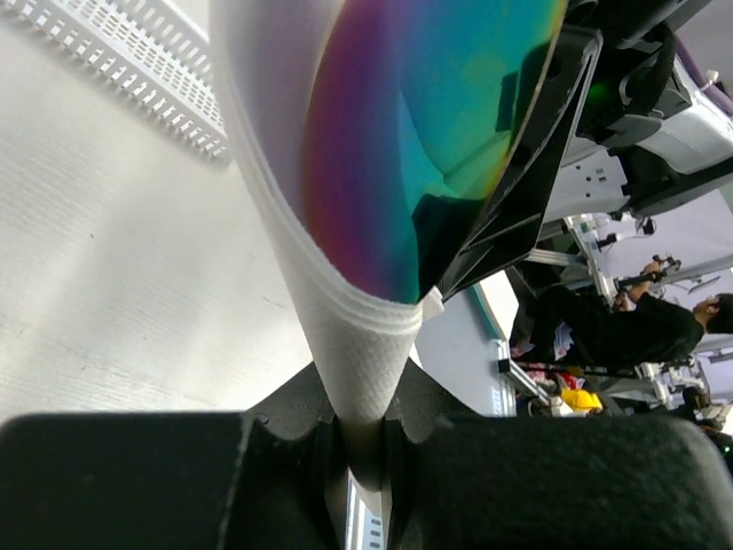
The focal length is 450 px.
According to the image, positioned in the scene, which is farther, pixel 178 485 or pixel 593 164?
pixel 593 164

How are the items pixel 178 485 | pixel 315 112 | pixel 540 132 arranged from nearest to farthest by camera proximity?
pixel 178 485
pixel 315 112
pixel 540 132

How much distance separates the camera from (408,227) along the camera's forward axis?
0.247 feet

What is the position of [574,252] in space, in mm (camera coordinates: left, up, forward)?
(-1607, 231, 3495)

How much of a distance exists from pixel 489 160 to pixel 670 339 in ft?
10.313

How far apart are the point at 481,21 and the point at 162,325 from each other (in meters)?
0.353

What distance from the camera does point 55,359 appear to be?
0.947ft

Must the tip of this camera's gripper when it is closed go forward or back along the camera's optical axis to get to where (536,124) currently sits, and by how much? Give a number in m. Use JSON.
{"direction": "forward", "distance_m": 0.028}

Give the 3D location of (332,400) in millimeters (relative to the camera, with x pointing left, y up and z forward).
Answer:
(7, -22, 82)

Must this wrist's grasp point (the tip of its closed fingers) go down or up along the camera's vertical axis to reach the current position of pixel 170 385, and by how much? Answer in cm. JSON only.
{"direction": "down", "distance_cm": 6.3}

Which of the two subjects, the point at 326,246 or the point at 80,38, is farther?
the point at 80,38

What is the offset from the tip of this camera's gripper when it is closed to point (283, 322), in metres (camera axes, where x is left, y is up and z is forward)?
(0.087, -0.025, 0.321)

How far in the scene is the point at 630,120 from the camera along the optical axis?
284mm

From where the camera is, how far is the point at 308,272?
6.8cm

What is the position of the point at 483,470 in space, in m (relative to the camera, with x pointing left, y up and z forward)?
(-0.008, -0.013, 0.031)

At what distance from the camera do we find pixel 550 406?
106.2 centimetres

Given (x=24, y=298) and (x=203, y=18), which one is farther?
(x=203, y=18)

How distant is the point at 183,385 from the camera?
1.169ft

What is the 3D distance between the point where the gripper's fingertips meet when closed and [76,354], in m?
0.248

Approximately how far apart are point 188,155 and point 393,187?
0.418m

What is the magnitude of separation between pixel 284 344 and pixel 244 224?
0.431ft

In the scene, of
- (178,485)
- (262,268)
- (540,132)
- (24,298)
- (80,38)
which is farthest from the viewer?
(262,268)

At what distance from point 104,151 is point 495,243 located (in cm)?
32.3

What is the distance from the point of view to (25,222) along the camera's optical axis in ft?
0.980

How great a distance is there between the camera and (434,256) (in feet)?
0.262

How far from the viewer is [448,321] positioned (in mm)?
807

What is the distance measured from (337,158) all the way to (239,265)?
396 mm
